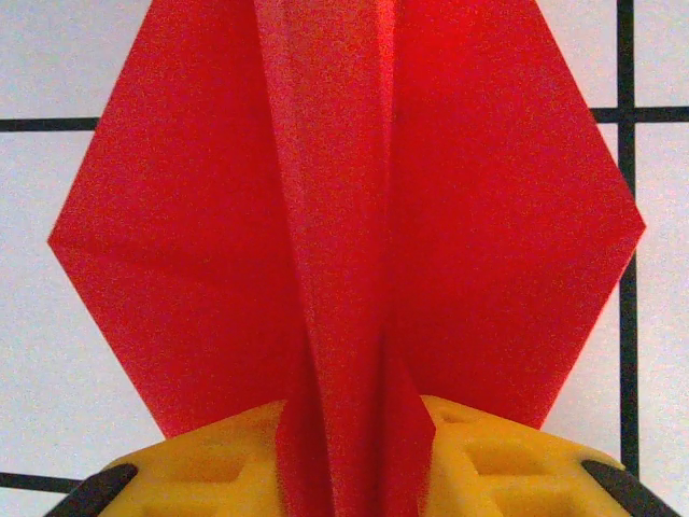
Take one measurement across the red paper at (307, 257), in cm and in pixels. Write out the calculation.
Real size ≈ 13.5 cm
Edge pixels: (58, 257), (628, 257)
Apparent size = 628 - 58 = 570 px
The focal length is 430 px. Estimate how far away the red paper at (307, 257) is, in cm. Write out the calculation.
Depth = focal length · real size / apparent size = 430 · 13.5 / 570 = 10.2 cm
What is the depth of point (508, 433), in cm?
7.1
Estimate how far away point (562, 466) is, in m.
0.06
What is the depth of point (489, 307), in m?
0.09
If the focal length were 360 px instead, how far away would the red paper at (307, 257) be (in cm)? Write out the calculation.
Depth = focal length · real size / apparent size = 360 · 13.5 / 570 = 8.5 cm
